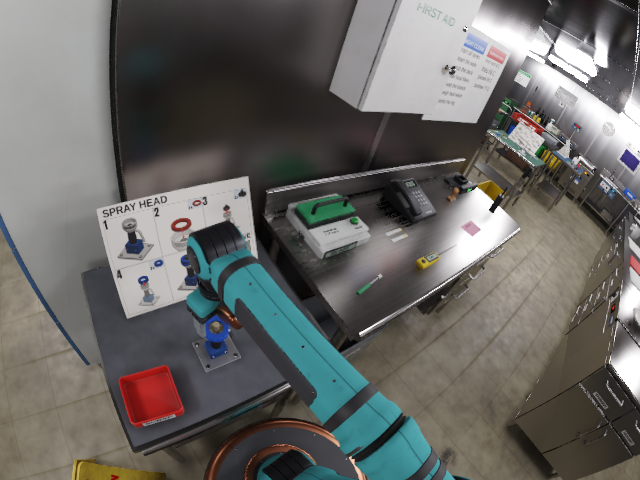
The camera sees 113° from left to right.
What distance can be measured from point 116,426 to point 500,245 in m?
2.064

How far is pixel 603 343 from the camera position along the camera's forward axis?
1.266 m

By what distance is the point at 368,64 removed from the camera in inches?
29.92

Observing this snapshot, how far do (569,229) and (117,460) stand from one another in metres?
6.041

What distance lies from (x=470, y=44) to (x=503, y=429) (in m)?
2.196

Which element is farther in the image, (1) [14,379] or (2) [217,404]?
(1) [14,379]

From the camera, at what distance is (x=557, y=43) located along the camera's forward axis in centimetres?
225.4

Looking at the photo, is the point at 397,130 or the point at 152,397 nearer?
the point at 152,397

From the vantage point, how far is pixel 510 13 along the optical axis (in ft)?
3.517

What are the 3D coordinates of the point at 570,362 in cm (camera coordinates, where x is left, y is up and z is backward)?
(-158.4, -77.4, -151.8)

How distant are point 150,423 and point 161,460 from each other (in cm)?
87.9

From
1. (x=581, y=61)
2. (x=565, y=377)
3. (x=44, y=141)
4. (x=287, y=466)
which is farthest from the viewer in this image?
(x=581, y=61)

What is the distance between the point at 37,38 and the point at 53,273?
700mm

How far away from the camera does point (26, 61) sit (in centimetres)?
39.5

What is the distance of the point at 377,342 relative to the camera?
1.922 m

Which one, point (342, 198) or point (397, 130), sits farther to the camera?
point (397, 130)

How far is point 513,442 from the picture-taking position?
1561mm

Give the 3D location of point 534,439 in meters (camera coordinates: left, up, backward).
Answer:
(-1.314, -1.222, -1.414)

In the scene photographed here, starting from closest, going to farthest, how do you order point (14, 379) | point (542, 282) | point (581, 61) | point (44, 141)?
point (44, 141) < point (14, 379) < point (581, 61) < point (542, 282)

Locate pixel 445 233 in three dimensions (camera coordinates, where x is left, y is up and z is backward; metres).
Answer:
(-0.547, 0.028, -1.341)

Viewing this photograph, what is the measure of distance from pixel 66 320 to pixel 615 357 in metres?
2.439

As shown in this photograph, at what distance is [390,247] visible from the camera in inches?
46.10

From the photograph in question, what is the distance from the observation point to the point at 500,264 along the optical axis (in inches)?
113.82
